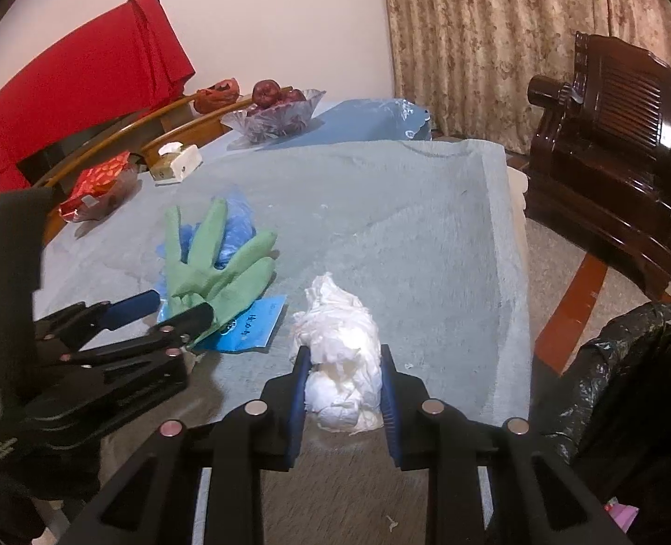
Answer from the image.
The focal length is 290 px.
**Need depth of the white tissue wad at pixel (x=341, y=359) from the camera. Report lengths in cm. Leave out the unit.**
10.5

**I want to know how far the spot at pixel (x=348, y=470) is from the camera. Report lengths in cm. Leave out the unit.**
12.0

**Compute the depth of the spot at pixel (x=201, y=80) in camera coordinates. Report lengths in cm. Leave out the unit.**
126.2

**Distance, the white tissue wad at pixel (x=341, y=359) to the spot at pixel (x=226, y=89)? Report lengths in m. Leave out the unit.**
1.560

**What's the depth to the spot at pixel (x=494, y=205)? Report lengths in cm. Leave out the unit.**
22.0

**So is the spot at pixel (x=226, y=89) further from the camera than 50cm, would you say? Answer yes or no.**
Yes.

